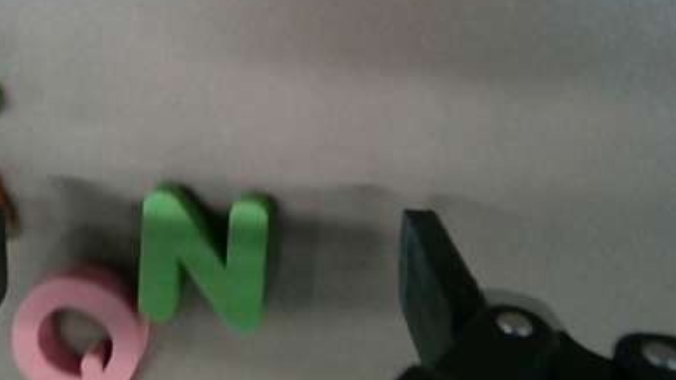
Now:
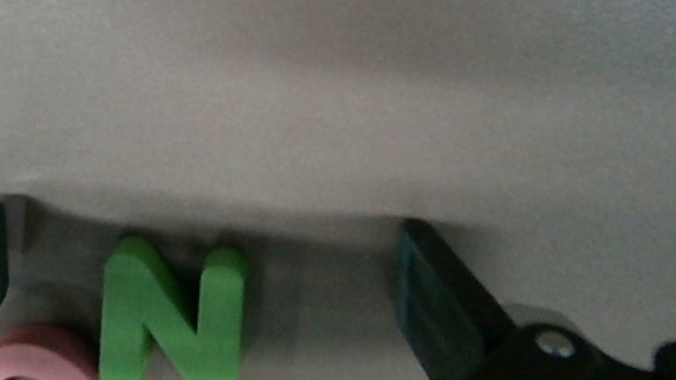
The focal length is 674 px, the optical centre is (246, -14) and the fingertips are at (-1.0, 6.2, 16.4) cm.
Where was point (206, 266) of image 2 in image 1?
[235, 208]
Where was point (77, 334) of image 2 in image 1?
[117, 270]
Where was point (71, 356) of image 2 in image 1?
[113, 289]
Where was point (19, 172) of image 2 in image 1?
[64, 130]
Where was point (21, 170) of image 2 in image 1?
[65, 128]
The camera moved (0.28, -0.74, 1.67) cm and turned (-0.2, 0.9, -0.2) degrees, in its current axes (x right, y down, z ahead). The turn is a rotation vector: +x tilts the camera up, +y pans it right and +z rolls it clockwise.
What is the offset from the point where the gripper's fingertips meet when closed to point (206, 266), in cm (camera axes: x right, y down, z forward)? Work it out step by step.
Same point in image 1: (235, 208)
Lens distortion: small
Without the rotation = (235, 208) rotated by (0.2, -0.9, 0.2) degrees = (224, 205)
Disparity in y = 205 - 266 = -61 px
Pixels from centre = 205 - (-14) = 219 px
Depth = (focal length * move down - pixels from centre * move ahead) / disparity = (674 * (-0.74) - 219 * 1.67) / (-61) = (-498.76 - 365.73) / (-61) = -864.49 / (-61) = 14.2 cm
Right of the camera = (x - centre x) * depth / focal length = (206 - 246) * 14.2 / 674 = -0.8 cm
Down from the camera = (y - centre y) * depth / focal length = (266 - (-14)) * 14.2 / 674 = 5.9 cm
Offset = (right, down, depth) - fingertips = (-0.8, 5.9, 14.2) - (-1.0, 6.2, 16.4) = (0.2, -0.3, -2.2) cm
Between the fingers? yes
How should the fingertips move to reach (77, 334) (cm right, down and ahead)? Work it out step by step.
Same point in image 1: (117, 270)
Lens distortion: small
Without the rotation = (117, 270) rotated by (0.2, -0.9, 0.2) degrees = (105, 268)
Disparity in y = 268 - 334 = -66 px
Pixels from centre = 268 - (-14) = 282 px
Depth = (focal length * move down - pixels from centre * move ahead) / disparity = (674 * (-0.74) - 282 * 1.67) / (-66) = (-498.76 - 470.94) / (-66) = -969.7 / (-66) = 14.7 cm
Right of the camera = (x - centre x) * depth / focal length = (77 - 246) * 14.7 / 674 = -3.7 cm
Down from the camera = (y - centre y) * depth / focal length = (334 - (-14)) * 14.7 / 674 = 7.6 cm
Offset = (right, down, depth) - fingertips = (-3.7, 7.6, 14.7) - (-1.0, 6.2, 16.4) = (-2.7, 1.4, -1.7) cm
Between the fingers? maybe
